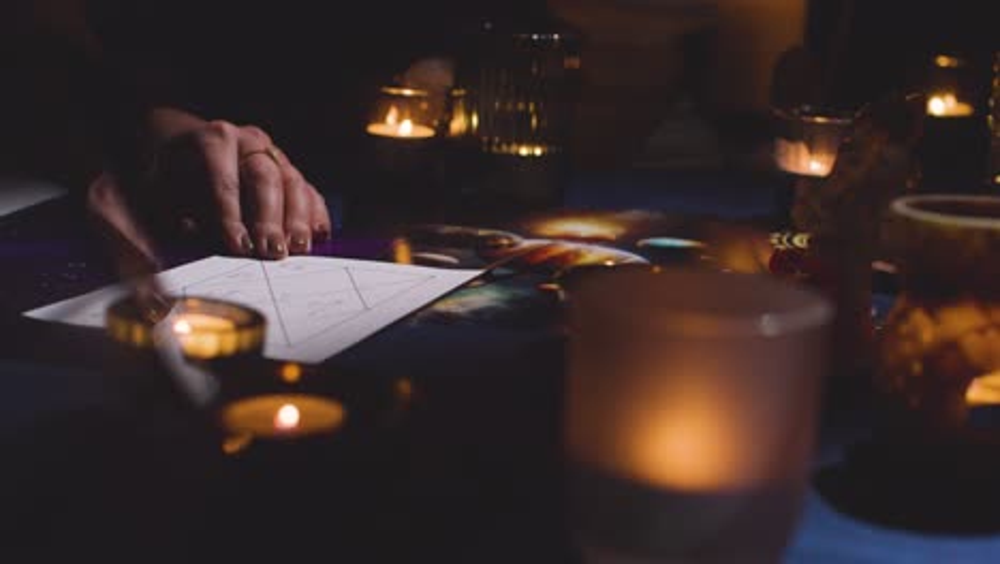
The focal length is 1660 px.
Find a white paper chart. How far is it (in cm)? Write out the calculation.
Position in the image: (291, 300)
Edge pixels: (26, 312), (475, 274)
Span in pixels = √((475 - 26)² + (312 - 274)²) = 451 px
Real span ≈ 24.7 cm
Distance = focal length · real span / span in pixels = 1660 · 24.7 / 451 = 90.9 cm
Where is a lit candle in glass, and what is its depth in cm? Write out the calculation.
Position in the image: (193, 327)
Edge pixels: (107, 321), (263, 332)
Span in pixels = √((263 - 107)² + (332 - 321)²) = 156 px
Real span ≈ 6.3 cm
Distance = focal length · real span / span in pixels = 1660 · 6.3 / 156 = 67.0 cm
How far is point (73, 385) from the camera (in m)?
0.75
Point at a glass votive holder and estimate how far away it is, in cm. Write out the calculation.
Position in the image: (808, 139)
Edge pixels: (774, 161), (851, 114)
Span in pixels = √((851 - 774)² + (161 - 114)²) = 90 px
Real span ≈ 6.1 cm
Distance = focal length · real span / span in pixels = 1660 · 6.1 / 90 = 112.5 cm
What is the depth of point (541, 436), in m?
0.72
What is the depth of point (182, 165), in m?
1.09
